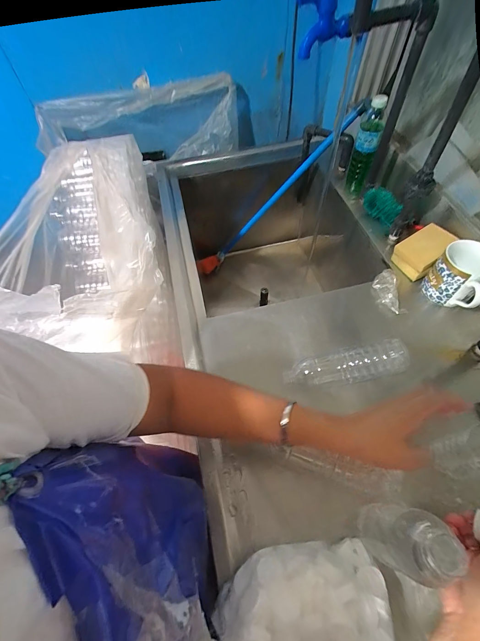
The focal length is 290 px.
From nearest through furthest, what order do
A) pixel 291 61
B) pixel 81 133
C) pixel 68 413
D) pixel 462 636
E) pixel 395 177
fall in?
pixel 68 413 → pixel 462 636 → pixel 395 177 → pixel 291 61 → pixel 81 133

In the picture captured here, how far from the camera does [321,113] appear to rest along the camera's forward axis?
1.06 m

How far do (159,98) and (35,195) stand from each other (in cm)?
58.8

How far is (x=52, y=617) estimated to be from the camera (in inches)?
6.20

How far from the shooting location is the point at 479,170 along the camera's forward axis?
0.66 m

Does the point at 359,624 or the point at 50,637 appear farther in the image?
the point at 359,624

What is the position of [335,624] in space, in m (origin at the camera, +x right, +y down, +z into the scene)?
(0.101, 0.323, 0.306)

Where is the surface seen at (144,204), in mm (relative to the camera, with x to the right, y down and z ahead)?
(-243, -297, 734)

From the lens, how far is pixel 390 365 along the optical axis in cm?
49.4

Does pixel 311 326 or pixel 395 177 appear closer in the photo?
pixel 311 326

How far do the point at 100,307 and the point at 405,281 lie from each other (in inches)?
23.56

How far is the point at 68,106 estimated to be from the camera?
919 mm

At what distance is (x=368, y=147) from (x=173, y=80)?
2.156ft

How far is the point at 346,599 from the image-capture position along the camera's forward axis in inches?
12.40

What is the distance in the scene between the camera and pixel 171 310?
0.99 m

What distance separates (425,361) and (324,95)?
954 millimetres

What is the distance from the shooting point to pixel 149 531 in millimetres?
231

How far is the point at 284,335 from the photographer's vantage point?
574 millimetres

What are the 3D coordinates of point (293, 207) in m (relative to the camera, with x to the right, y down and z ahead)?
(0.197, -0.418, 1.059)

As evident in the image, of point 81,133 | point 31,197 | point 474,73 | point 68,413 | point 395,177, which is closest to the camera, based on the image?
point 68,413

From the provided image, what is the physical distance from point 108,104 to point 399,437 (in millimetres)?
1284

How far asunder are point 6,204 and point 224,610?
1477 millimetres

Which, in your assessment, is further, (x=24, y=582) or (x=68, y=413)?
(x=68, y=413)
